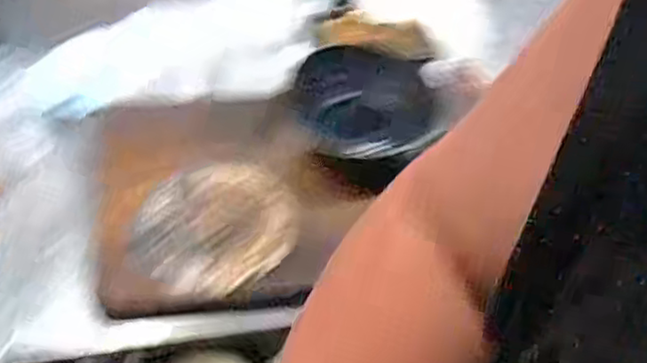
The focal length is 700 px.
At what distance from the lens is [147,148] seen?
96.4 cm

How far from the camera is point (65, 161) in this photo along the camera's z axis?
939mm

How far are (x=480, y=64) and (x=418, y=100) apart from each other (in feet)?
0.484

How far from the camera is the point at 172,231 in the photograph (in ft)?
2.589

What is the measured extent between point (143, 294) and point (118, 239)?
7.0 centimetres

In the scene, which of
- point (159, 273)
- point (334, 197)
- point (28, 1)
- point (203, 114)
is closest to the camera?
point (159, 273)

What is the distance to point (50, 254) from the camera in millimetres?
888

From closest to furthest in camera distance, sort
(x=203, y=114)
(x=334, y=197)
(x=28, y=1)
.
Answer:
(x=334, y=197) → (x=203, y=114) → (x=28, y=1)

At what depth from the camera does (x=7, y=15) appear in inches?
43.98

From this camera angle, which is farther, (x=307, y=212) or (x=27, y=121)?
(x=27, y=121)

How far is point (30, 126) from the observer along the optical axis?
923 millimetres

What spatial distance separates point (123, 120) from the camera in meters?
0.935

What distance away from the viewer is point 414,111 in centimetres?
94.0

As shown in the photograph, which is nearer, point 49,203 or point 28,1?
point 49,203

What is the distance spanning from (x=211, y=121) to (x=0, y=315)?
34.9 centimetres

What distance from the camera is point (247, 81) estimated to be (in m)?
1.227

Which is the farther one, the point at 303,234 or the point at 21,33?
the point at 21,33

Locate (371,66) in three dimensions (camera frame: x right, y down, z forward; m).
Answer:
(0.065, -0.158, 0.962)

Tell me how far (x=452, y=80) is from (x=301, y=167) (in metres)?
0.281

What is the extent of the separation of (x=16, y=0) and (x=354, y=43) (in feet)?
1.798

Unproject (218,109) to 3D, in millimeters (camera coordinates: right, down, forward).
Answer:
(-140, -96, 938)

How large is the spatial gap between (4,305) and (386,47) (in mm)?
603

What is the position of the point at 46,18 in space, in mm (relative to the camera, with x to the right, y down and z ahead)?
(-444, -263, 1138)
